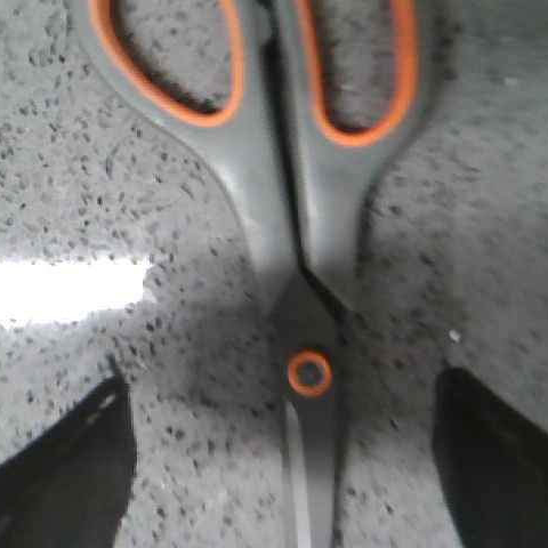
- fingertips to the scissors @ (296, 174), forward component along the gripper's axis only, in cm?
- approx. 3.1 cm
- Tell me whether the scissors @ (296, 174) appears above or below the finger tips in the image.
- above
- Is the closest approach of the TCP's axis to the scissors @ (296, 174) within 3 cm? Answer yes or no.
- no
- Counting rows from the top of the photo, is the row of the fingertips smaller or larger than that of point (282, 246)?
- larger
